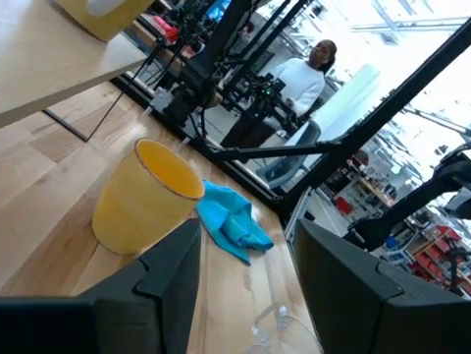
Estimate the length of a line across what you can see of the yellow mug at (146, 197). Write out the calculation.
Actual span ≈ 12.2 cm
Edge pixels: (107, 247), (179, 157)
Apparent span = √((179 - 107)² + (247 - 157)²) = 115 px
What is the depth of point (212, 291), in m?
0.399
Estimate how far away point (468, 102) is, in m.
3.533
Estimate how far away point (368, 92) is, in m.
3.448
